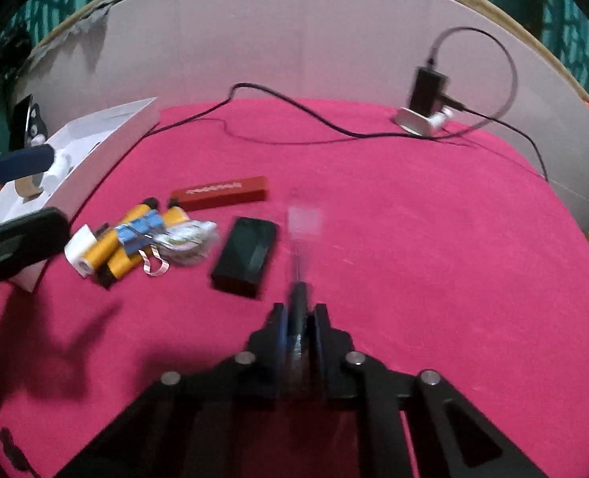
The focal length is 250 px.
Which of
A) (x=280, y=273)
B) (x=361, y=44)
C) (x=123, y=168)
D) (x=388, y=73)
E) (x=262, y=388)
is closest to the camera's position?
(x=262, y=388)

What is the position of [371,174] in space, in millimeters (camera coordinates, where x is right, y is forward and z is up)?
(71, 214, 60)

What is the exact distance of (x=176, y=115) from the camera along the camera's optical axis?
32.2 cm

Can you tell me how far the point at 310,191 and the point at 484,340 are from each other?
0.171m

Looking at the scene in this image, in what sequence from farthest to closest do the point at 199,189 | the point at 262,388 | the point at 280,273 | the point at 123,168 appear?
the point at 123,168, the point at 199,189, the point at 280,273, the point at 262,388

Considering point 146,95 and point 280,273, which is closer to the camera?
point 280,273

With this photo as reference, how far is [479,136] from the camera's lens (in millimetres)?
328

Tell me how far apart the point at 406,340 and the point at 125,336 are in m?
0.164

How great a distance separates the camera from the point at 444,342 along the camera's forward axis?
4.50 inches

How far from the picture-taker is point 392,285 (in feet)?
0.462

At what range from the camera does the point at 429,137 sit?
27.7 cm

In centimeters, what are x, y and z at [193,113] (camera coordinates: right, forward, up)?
(-15.7, 32.1, 19.4)

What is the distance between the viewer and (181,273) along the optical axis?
0.143m

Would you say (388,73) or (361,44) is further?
(388,73)

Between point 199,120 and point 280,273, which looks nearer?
point 280,273

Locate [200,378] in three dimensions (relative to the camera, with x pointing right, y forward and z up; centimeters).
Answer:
(-3.2, 6.8, -4.6)

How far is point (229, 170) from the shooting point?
0.215 m

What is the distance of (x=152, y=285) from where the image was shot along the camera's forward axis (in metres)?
0.137

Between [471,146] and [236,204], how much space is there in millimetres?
357

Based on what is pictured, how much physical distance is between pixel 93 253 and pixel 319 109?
32.7 cm

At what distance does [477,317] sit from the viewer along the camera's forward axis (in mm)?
123

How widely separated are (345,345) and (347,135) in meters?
0.245

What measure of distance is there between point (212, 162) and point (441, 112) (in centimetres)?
33.5
